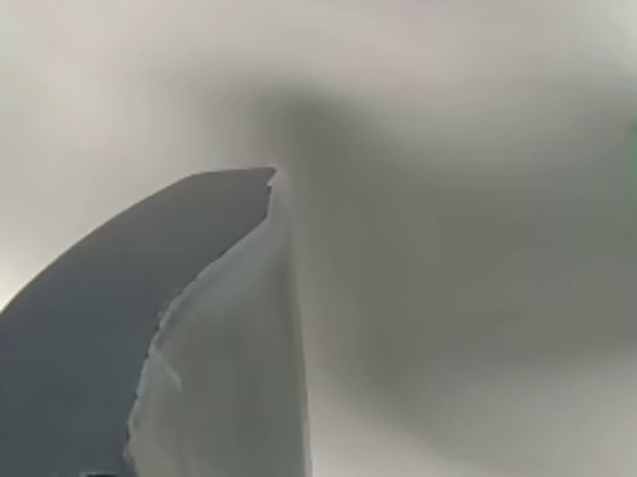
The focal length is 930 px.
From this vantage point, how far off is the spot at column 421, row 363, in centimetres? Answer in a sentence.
From where the picture was taken, the spot at column 421, row 363 is about 24.2 centimetres away.
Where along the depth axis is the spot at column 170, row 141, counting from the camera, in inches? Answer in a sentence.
In this image, the depth of the spot at column 170, row 141 is roughly 8.4 inches.
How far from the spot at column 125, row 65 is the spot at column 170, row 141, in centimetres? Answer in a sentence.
The segment joining the spot at column 170, row 141 and the spot at column 125, row 65 has a length of 2.1 centimetres.
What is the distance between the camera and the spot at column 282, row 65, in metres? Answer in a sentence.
Looking through the camera, the spot at column 282, row 65 is about 0.195 metres away.
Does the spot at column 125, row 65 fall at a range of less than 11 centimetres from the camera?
no
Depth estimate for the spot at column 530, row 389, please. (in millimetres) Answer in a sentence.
In camera coordinates, the spot at column 530, row 389 has a depth of 242 millimetres.
